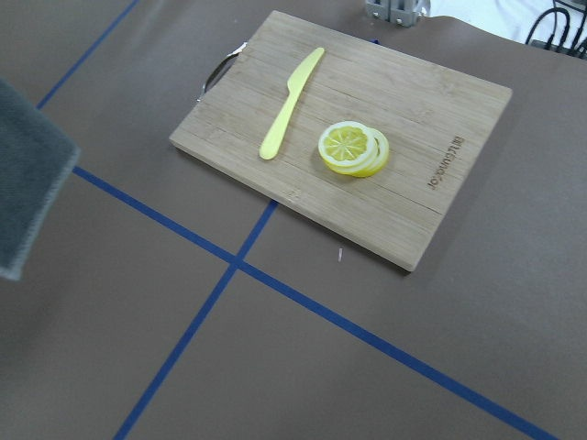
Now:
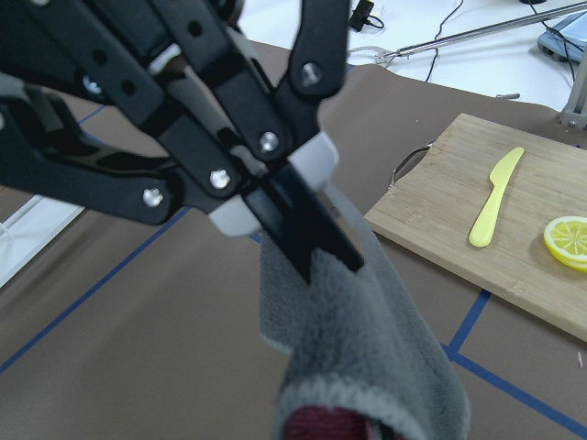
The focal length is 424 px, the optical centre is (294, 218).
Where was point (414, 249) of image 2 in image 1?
[214, 166]
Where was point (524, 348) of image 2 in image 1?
[296, 250]
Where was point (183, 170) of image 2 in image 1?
moved
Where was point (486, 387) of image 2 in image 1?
[261, 287]
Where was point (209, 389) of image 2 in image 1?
[29, 321]
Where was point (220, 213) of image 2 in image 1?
out of view
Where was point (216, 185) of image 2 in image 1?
out of view
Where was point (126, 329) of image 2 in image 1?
out of view
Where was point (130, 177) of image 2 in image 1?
moved
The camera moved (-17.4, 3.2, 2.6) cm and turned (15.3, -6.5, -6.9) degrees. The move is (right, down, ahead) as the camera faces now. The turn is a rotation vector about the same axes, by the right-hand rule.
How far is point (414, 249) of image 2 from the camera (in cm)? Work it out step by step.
Match in image 1: (214, 166)
Lens distortion: small
Without the rotation = (214, 166) rotated by (-15.3, 6.5, 6.9) degrees = (263, 273)
Parallax in x = 263 - 414 = -151 px
Pixels from centre = 263 - 294 = -31 px
Depth = (focal length * move right - pixels from centre * move ahead) / parallax = (424 * (-17.4) - (-31) * 2.6) / (-151) = (-7377.6 - (-80.6)) / (-151) = -7297 / (-151) = 48.3 cm
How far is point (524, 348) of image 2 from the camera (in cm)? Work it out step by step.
Match in image 1: (296, 250)
Lens distortion: small
Without the rotation = (296, 250) rotated by (-15.3, 6.5, 6.9) degrees = (335, 373)
Parallax in x = 335 - 524 = -189 px
Pixels from centre = 335 - 294 = 41 px
Depth = (focal length * move right - pixels from centre * move ahead) / parallax = (424 * (-17.4) - 41 * 2.6) / (-189) = (-7377.6 - 106.6) / (-189) = -7484.2 / (-189) = 39.6 cm
